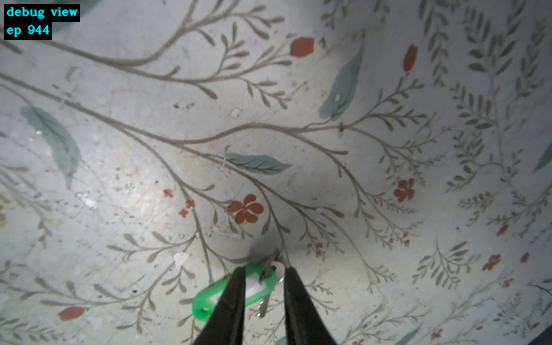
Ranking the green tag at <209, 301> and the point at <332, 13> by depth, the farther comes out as the green tag at <209, 301>.
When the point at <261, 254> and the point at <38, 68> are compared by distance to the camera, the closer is the point at <38, 68>.
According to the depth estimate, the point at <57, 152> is 69 millimeters from the camera.
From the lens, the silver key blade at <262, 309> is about 116 millimeters away.
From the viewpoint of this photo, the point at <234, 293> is 74 millimeters away.
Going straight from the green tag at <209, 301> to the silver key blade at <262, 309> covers 33 millimeters.
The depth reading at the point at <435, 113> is 97 millimeters.
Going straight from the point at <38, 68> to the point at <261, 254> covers 109 millimeters.
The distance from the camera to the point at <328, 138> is 89 millimeters.
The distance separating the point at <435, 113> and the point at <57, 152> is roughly 163 millimeters.
